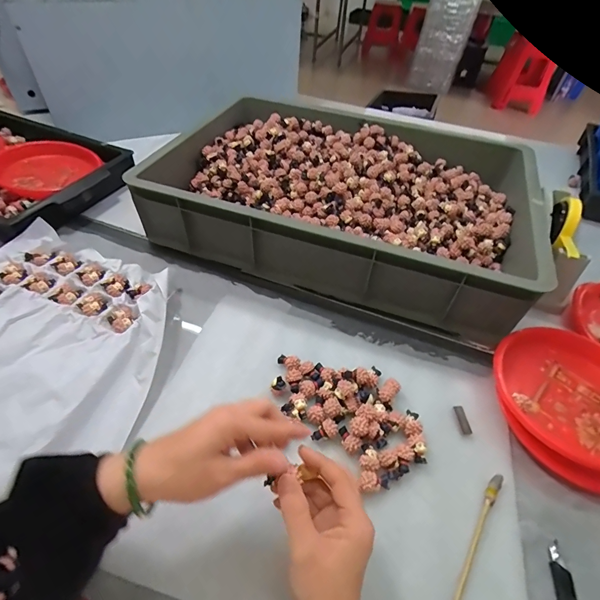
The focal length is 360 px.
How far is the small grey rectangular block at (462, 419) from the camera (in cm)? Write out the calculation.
Edge pixels: (457, 405), (468, 436)
Real size ≈ 3.8 cm
Size in the image = √((468 - 457)² + (436 - 405)²) = 33 px
Depth = focal length × real size / size in the image = 360 × 3.8 / 33 = 41.5 cm
